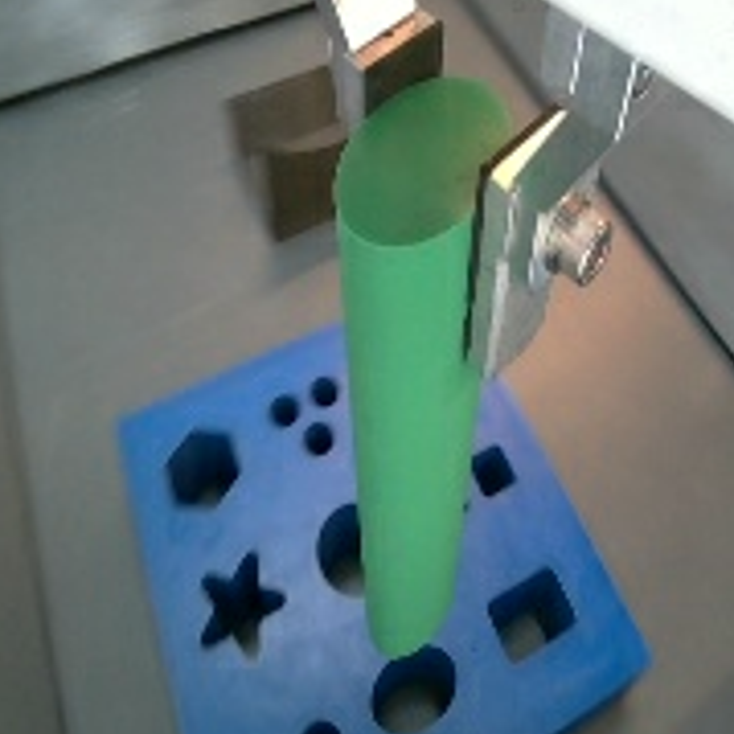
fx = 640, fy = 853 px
depth of point x=645, y=129:
55.2 cm
the blue board at x=330, y=723 depth estimate:
31.5 cm
depth reading for point x=522, y=719:
31.3 cm
which nearer point x=141, y=502 or point x=120, y=330:
point x=141, y=502
viewer distance to point x=71, y=170:
57.6 cm
depth of point x=514, y=547:
35.6 cm
Euclidean distance point x=120, y=330 to the blue board at x=330, y=723:
28.8 cm
